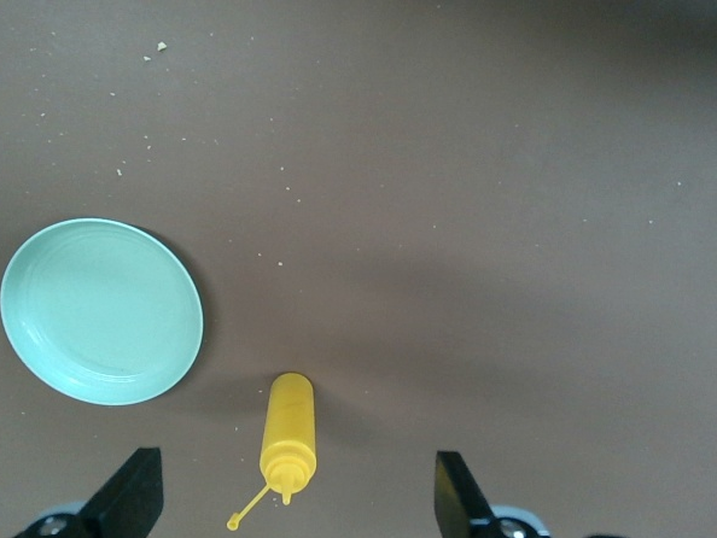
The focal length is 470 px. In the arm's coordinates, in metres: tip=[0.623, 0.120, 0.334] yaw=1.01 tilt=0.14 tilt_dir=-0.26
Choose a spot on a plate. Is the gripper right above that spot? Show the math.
Plate: at (101, 306)
Spot straight below the gripper: (306, 268)
Error right in the image ≈ -0.213 m
Error up in the image ≈ -0.036 m
Image right, in the arm's axes = (cos(yaw), sin(yaw)) = (cos(1.01), sin(1.01)) = (0.532, 0.847)
Image up, in the arm's axes = (-sin(yaw), cos(yaw)) = (-0.847, 0.532)
Move = error right × image right + error up × image up = -0.213 × (0.532, 0.847) + (-0.036) × (-0.847, 0.532) = (-0.083, -0.200) m
Goal = tip + move = (0.623, 0.120) + (-0.083, -0.200) = (0.540, -0.080) m
Distance to move = √((-0.083)² + (-0.200)²) = 0.217 m
Lined up (within 0.02 m)? 0.217 ≥ 0.02, so no
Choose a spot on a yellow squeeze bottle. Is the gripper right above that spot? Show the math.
Yellow squeeze bottle: at (289, 461)
Spot straight below the gripper: (306, 268)
Error right in the image ≈ -0.016 m
Error up in the image ≈ -0.131 m
Image right, in the arm's axes = (cos(yaw), sin(yaw)) = (cos(1.01), sin(1.01)) = (0.532, 0.847)
Image up, in the arm's axes = (-sin(yaw), cos(yaw)) = (-0.847, 0.532)
Move = error right × image right + error up × image up = -0.016 × (0.532, 0.847) + (-0.131) × (-0.847, 0.532) = (0.102, -0.083) m
Goal = tip + move = (0.623, 0.120) + (0.102, -0.083) = (0.725, 0.037) m
Distance to move = √(0.102² + (-0.083)²) = 0.132 m
Lined up (within 0.02 m)? 0.132 ≥ 0.02, so no
